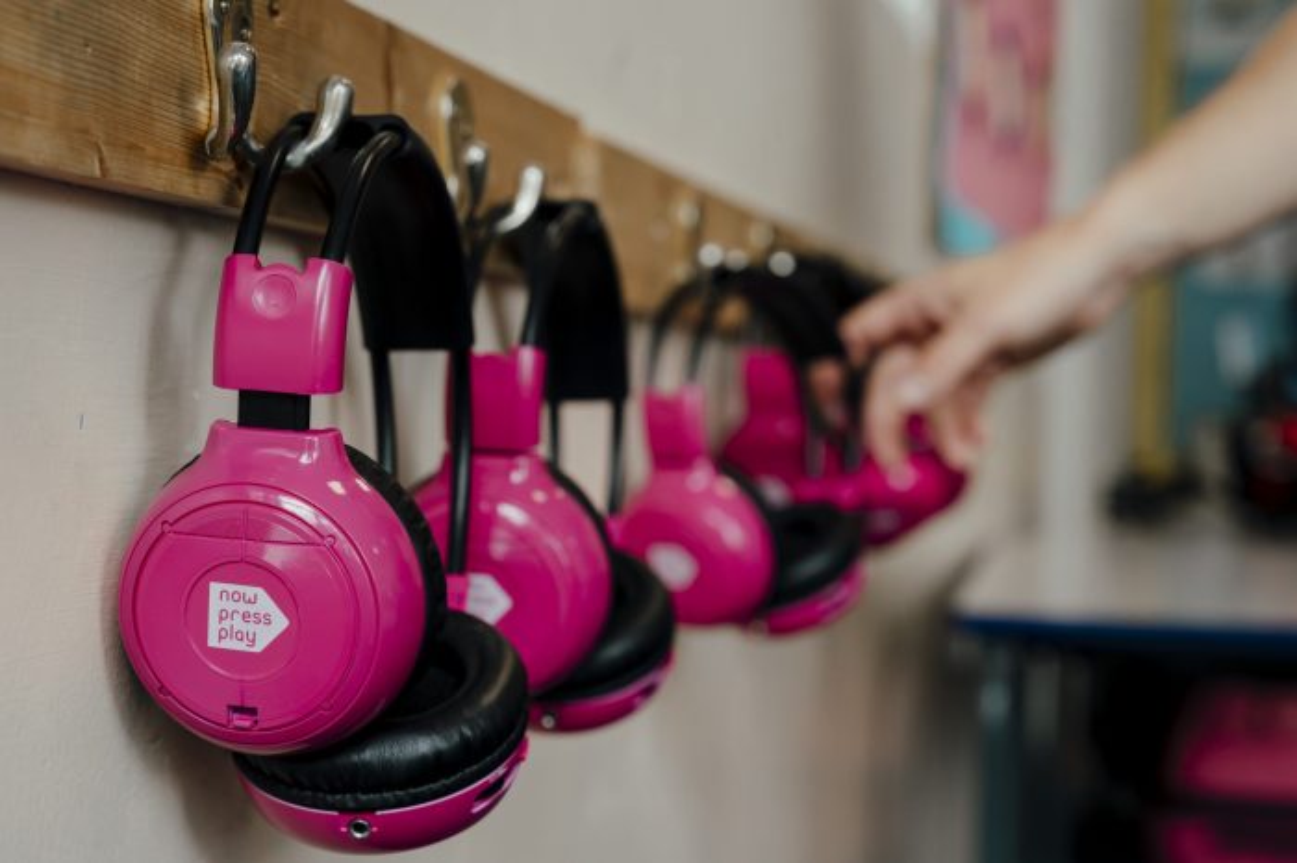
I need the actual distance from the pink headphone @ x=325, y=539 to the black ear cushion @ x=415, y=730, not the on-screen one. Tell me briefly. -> Best guess: 6 cm.
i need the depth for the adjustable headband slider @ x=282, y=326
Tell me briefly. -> The depth is 57 cm.
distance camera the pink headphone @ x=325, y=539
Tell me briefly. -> I'd say 56 cm.
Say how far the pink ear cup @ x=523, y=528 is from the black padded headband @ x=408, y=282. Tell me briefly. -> About 9 cm, straight-line.
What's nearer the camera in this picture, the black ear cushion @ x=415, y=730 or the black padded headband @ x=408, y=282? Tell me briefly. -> The black ear cushion is the nearer one.
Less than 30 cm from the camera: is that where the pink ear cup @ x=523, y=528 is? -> no
